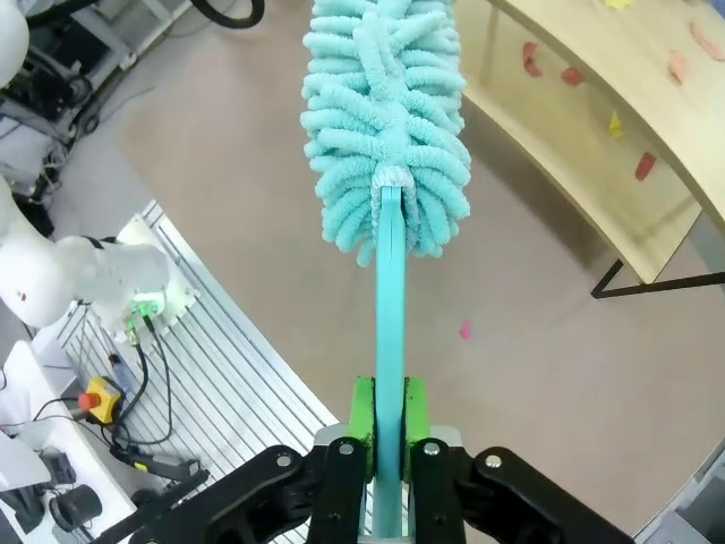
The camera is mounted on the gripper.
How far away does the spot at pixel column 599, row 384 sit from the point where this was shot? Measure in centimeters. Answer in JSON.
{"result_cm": 52.0}

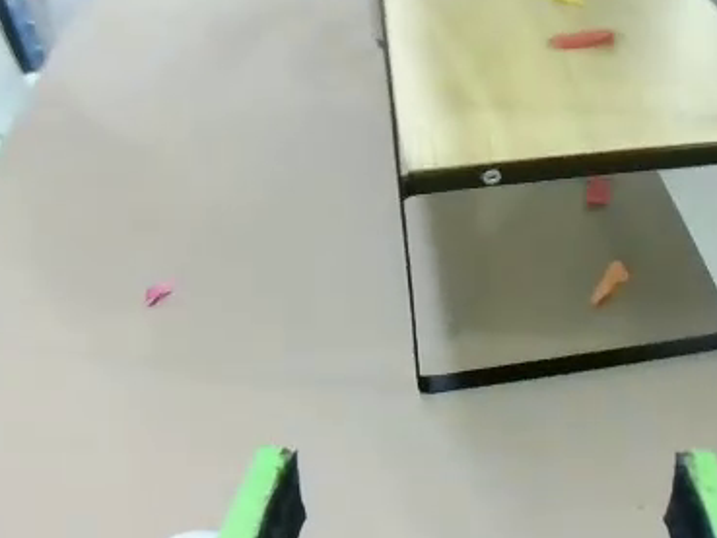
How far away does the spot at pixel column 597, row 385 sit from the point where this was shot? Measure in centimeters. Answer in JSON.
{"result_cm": 38.6}

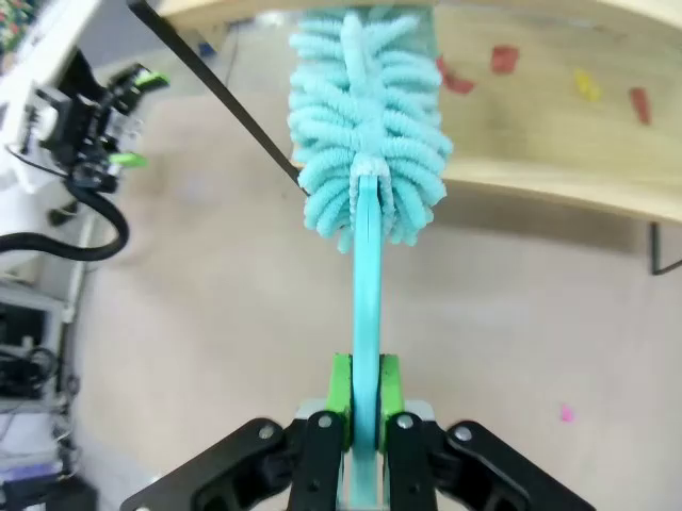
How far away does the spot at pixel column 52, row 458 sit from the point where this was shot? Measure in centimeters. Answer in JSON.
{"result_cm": 148.5}

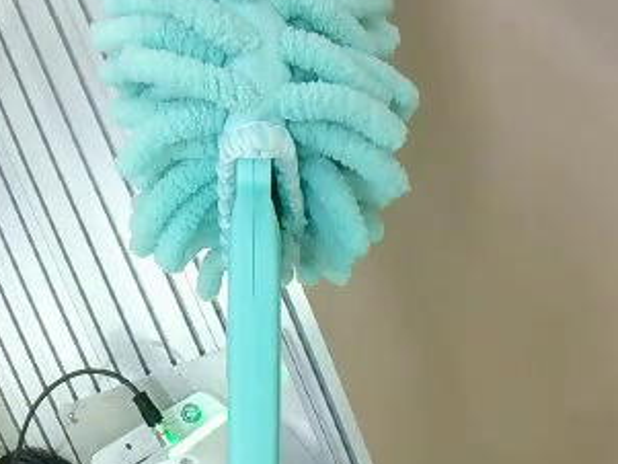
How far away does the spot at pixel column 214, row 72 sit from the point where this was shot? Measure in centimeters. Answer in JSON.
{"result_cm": 12.8}

